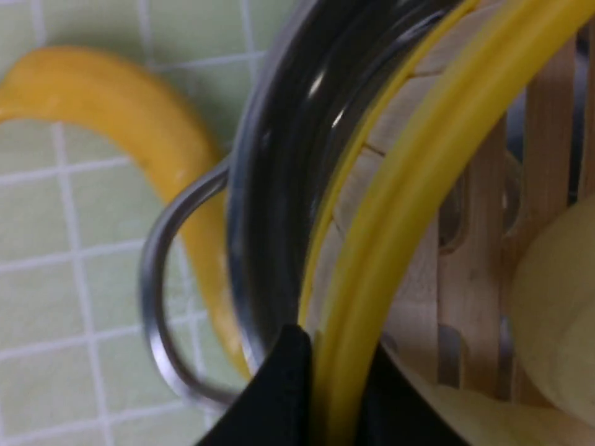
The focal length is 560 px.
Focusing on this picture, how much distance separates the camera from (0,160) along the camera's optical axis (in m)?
0.261

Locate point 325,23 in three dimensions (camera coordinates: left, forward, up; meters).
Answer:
(-0.010, 0.205, 0.072)

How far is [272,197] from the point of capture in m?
0.213

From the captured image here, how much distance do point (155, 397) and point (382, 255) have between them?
220 millimetres

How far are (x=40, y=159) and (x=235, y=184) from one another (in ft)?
0.353

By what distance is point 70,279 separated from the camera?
263mm

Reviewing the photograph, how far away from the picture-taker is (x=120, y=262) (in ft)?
0.870

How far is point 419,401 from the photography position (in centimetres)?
8.4

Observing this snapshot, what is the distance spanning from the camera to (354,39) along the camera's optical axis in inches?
8.29

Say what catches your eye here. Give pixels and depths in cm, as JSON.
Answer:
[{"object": "yellow banana", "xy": [131, 118], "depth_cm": 24.7}, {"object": "pot wall", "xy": [280, 155], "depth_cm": 21.2}]

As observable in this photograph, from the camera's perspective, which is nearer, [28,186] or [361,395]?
[361,395]

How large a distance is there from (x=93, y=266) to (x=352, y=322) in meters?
0.211

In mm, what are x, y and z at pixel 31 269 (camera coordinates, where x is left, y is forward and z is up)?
(122, 262, -22)

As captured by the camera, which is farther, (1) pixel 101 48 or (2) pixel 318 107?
(1) pixel 101 48

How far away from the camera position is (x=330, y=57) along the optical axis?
0.209 meters

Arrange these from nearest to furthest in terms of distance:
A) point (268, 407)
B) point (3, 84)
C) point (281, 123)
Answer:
point (268, 407)
point (281, 123)
point (3, 84)

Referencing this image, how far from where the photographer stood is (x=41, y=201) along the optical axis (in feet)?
0.861

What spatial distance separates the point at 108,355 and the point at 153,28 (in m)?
0.155
